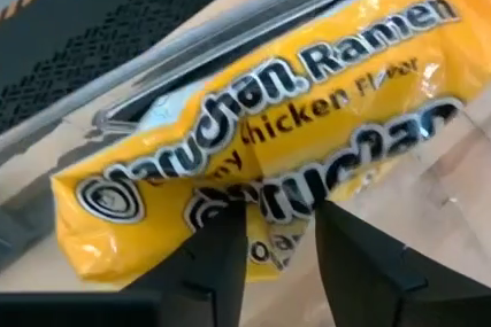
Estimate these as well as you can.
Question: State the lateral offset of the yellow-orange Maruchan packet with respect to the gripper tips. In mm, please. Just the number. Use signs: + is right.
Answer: 14

